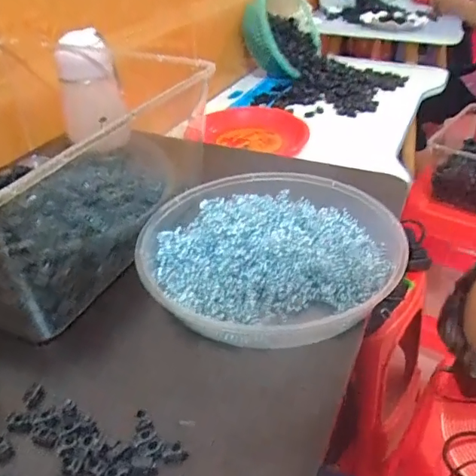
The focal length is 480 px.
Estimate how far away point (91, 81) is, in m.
0.568
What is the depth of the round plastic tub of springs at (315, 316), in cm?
45.0
